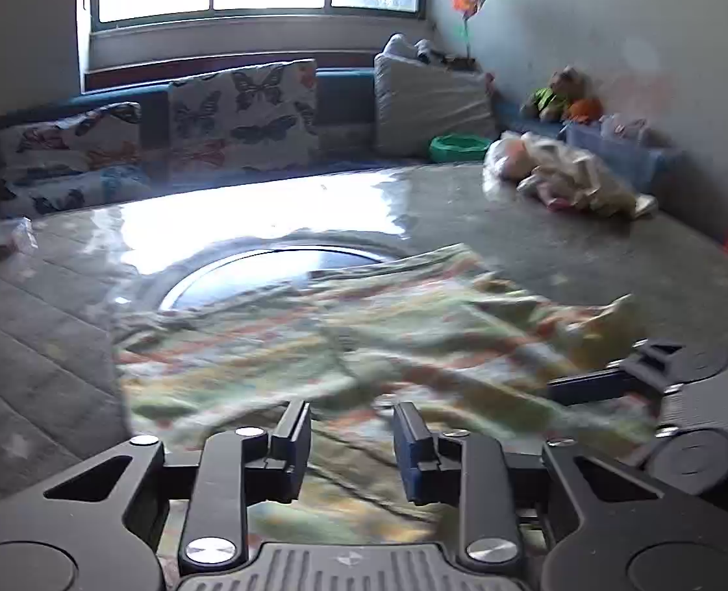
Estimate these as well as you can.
Q1. does the spot at pixel [84, 84] sit further than 1000 mm away from the lens
Return a boolean.
A1. True

Q2. does the dark round inset near [278, 268] sit further than 200 mm away from the lens
Return a boolean.
A2. True

Q3. does the spot at pixel [345, 476] sit further than 100 mm away from the lens
Return a boolean.
A3. True

Q4. does the spot at pixel [364, 24] sit further than 4000 mm away from the lens
Return a boolean.
A4. False

